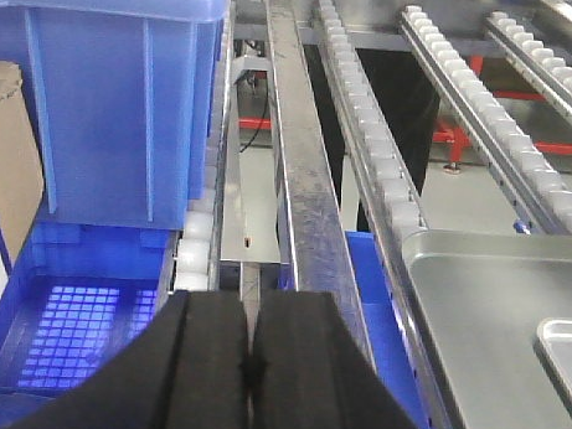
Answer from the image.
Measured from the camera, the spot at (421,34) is 885 mm away.
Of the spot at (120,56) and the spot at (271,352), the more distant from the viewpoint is the spot at (120,56).
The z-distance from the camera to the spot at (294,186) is 479 mm.
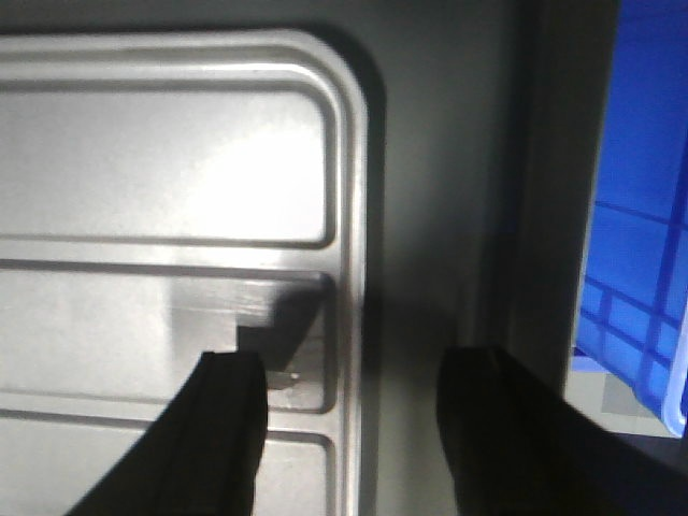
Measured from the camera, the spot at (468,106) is 121 mm away.
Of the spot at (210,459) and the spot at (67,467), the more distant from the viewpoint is the spot at (67,467).
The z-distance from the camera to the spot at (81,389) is 153 mm.
